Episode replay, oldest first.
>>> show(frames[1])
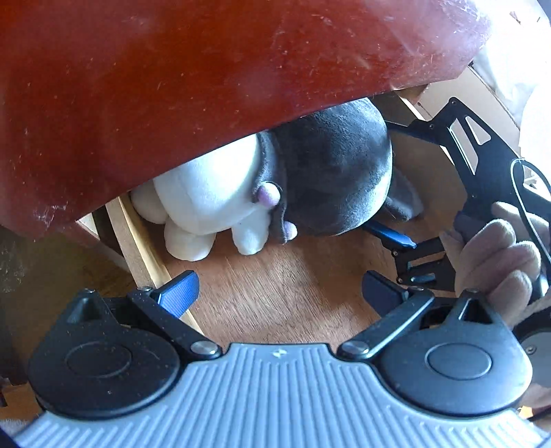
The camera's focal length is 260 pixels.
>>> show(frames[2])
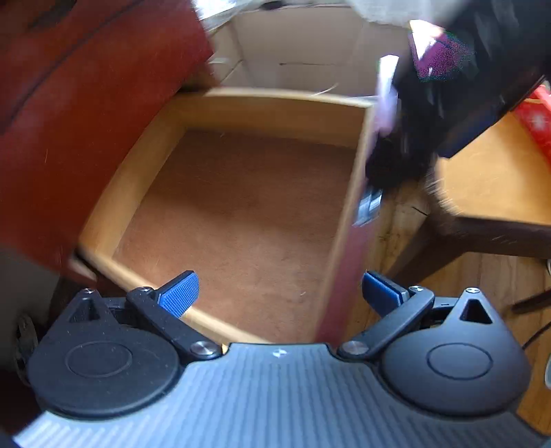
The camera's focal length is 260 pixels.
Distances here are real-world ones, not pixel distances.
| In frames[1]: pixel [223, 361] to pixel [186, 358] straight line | 14 mm |
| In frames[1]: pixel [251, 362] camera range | 59 mm |
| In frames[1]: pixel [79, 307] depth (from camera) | 72 mm |
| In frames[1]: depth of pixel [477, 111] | 522 mm |
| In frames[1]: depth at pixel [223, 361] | 58 mm |
